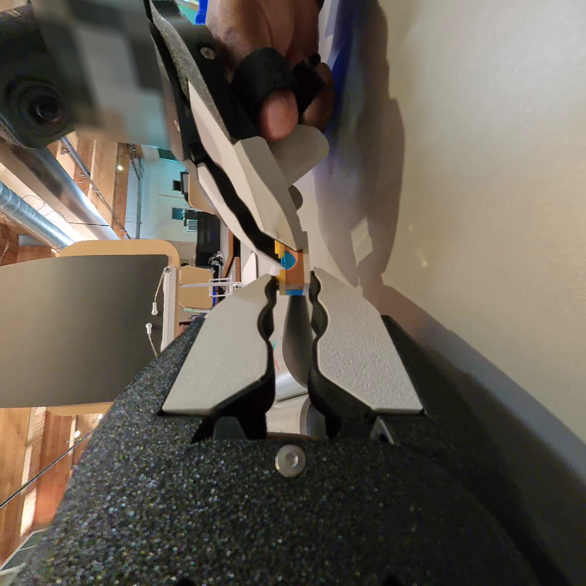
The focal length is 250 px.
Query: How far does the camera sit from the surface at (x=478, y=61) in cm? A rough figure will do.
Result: 9 centimetres
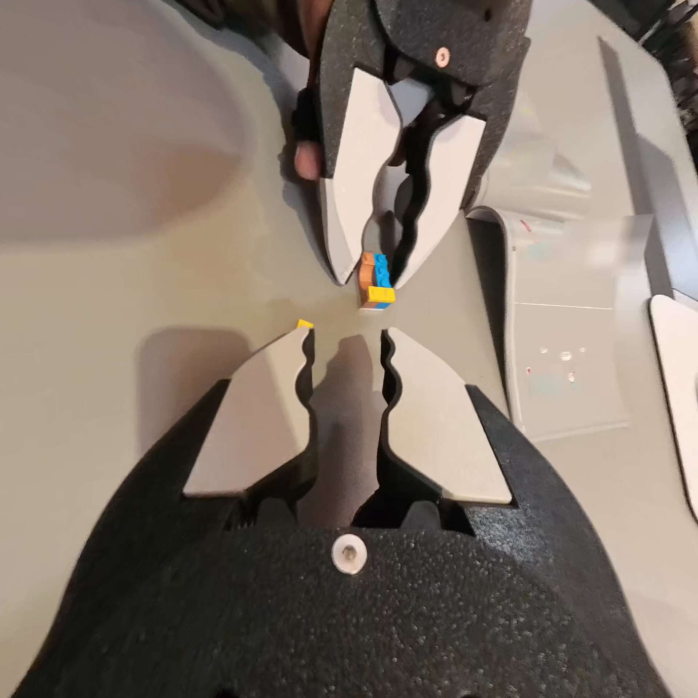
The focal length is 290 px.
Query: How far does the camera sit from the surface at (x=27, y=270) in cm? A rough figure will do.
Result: 13 centimetres
